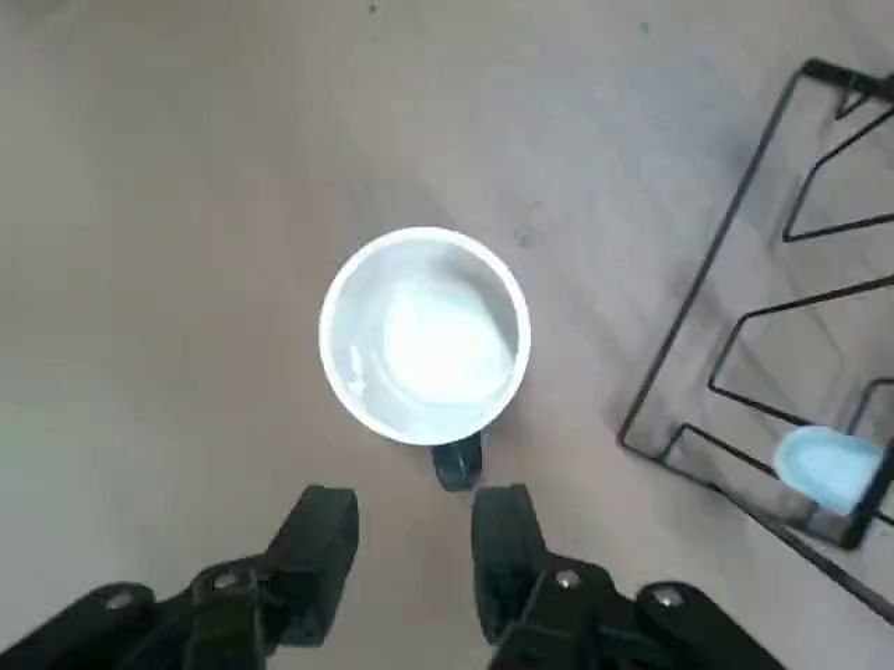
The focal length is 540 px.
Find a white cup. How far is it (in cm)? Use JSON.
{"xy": [423, 335], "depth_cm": 27.0}
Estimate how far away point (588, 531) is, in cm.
31.2
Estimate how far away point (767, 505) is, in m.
0.296
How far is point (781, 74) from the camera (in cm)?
29.1
